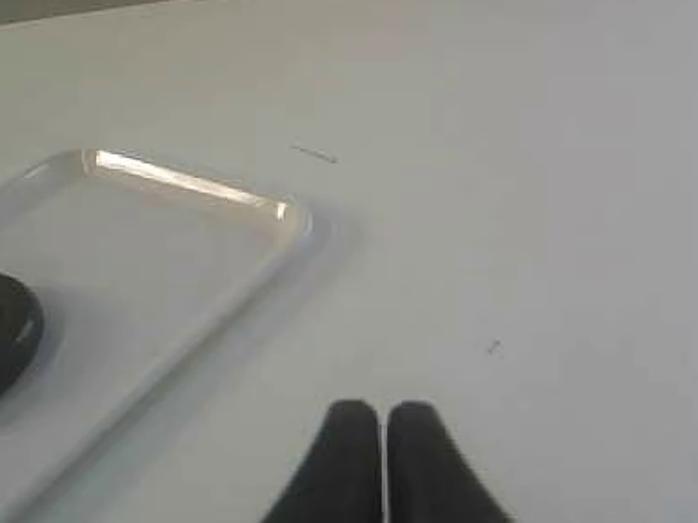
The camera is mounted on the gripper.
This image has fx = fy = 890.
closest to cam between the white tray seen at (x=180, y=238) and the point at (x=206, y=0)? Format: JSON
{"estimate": "white tray seen at (x=180, y=238)"}

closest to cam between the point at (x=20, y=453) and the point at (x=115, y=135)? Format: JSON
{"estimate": "point at (x=20, y=453)"}

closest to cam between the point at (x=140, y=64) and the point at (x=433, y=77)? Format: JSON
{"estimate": "point at (x=433, y=77)"}

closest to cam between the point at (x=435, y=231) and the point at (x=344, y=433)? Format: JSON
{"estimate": "point at (x=344, y=433)"}

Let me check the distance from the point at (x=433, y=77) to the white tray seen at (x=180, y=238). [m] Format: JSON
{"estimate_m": 0.18}

